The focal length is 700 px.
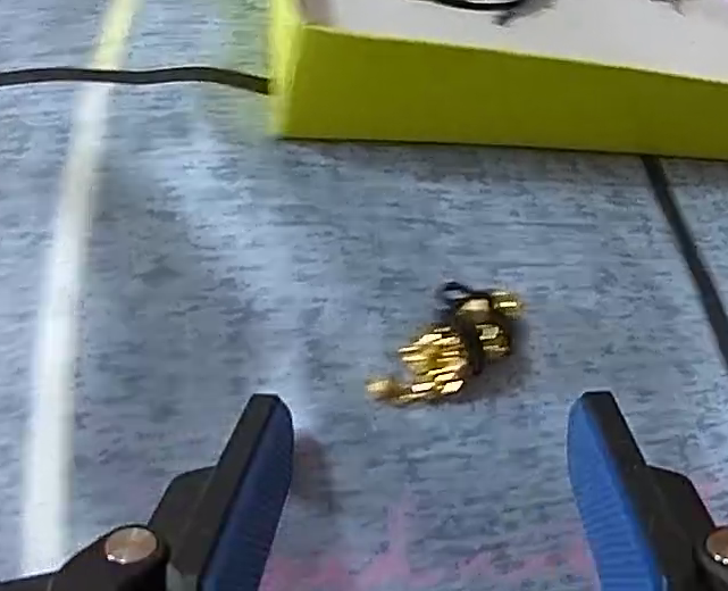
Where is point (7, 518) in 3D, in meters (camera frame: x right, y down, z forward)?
(-0.064, 0.041, 0.109)

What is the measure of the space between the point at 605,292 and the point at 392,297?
5.4 cm

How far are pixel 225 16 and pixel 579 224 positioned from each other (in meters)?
0.117

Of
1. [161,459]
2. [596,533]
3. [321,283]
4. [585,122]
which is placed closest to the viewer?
[596,533]

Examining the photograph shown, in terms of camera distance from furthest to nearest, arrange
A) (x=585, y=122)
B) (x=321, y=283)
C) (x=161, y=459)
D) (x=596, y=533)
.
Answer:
1. (x=585, y=122)
2. (x=321, y=283)
3. (x=161, y=459)
4. (x=596, y=533)

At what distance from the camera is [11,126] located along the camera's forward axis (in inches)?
6.02

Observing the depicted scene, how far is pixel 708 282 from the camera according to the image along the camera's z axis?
0.563ft

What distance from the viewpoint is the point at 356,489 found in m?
0.128

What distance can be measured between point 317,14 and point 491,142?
6.8 centimetres

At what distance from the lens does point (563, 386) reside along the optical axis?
0.148 metres

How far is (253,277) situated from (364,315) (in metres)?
0.025

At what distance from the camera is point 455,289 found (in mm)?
151

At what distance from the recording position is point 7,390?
4.76 inches

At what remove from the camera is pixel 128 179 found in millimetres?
153

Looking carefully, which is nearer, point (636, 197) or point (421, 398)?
point (421, 398)

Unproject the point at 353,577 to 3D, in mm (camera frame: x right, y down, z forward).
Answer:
(-3, 50, 118)

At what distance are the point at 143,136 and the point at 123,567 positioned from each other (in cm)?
11.2

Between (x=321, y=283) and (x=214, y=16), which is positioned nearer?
(x=321, y=283)

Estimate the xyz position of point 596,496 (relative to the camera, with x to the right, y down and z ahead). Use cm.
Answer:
(3.5, 3.1, 10.0)

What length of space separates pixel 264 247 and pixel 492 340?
0.173 feet

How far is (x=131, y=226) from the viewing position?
146 millimetres

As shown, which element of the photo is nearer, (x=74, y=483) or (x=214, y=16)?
(x=74, y=483)

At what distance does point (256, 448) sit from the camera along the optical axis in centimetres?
10.4
